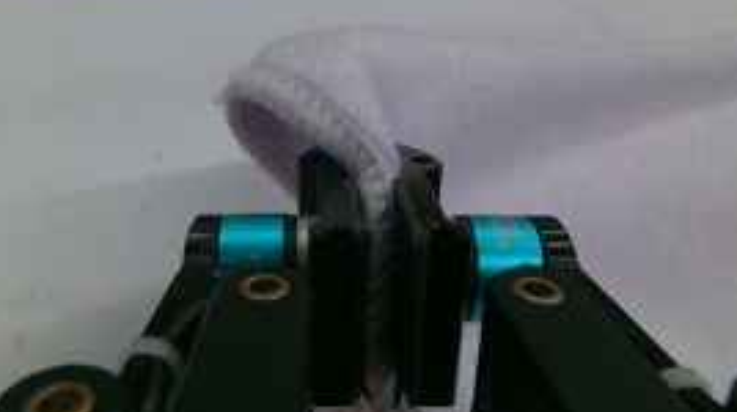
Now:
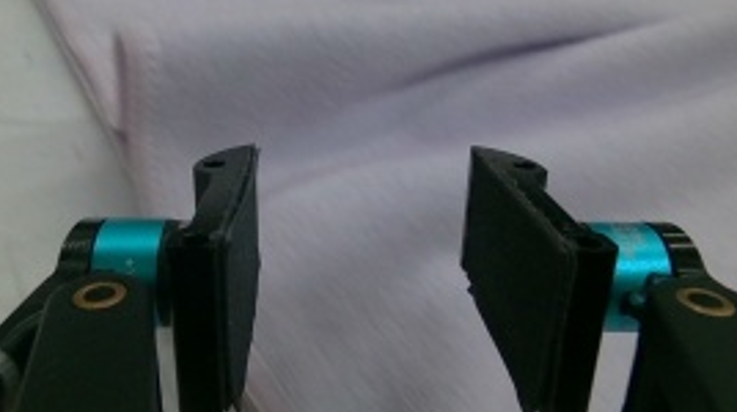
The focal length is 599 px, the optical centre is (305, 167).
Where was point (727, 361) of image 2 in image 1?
on the gripper
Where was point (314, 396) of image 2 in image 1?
out of view
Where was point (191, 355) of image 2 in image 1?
on the gripper
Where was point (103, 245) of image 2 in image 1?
on the gripper
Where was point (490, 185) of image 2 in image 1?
on the gripper
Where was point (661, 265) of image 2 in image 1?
on the gripper
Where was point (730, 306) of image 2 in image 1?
on the gripper
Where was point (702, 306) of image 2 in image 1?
on the gripper
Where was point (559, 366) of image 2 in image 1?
on the gripper
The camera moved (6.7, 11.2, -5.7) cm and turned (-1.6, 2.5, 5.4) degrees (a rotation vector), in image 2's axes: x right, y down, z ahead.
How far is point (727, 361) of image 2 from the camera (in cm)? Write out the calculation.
In image 1: it moves with the camera, so can't triangulate
Estimated depth ≈ 5.9 cm
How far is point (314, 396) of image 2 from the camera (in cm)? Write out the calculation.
In image 1: out of view, so can't triangulate
Estimated depth ≈ 12.3 cm
